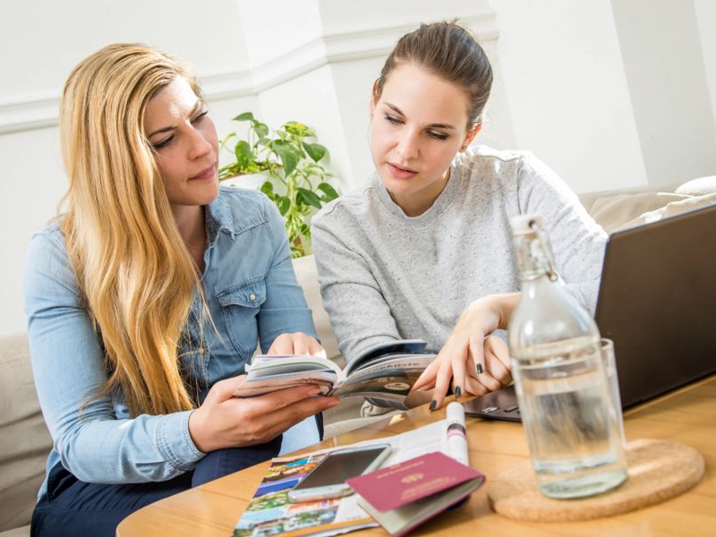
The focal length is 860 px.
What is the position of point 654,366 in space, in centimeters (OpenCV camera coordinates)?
(30, 10, 89)

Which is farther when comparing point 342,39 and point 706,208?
point 342,39

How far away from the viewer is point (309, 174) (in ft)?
9.95

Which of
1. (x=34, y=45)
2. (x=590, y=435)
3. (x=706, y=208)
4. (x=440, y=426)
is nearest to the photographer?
(x=590, y=435)

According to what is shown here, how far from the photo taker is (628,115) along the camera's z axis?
2.52m

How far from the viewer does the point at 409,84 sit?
5.38 feet

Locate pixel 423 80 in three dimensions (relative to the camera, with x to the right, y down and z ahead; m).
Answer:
(0.12, -0.36, 1.63)

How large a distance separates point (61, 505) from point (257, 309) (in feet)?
1.63

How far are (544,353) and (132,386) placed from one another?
96 centimetres

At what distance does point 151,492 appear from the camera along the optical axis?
1345 mm

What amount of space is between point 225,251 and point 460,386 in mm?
645

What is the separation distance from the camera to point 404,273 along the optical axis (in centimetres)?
173

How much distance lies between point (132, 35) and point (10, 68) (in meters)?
0.46

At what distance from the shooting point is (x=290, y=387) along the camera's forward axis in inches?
47.1

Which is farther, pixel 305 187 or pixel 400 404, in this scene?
pixel 305 187

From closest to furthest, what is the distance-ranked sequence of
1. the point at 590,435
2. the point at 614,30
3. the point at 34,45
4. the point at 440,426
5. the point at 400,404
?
the point at 590,435 < the point at 440,426 < the point at 400,404 < the point at 614,30 < the point at 34,45

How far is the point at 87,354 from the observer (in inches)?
55.2

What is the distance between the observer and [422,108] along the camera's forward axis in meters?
1.62

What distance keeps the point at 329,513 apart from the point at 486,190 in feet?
3.53

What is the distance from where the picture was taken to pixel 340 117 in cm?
290

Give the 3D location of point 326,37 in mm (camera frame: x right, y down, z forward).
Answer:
(-105, -763, 2847)

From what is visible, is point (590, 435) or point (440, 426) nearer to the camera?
point (590, 435)

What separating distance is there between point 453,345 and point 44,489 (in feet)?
2.57
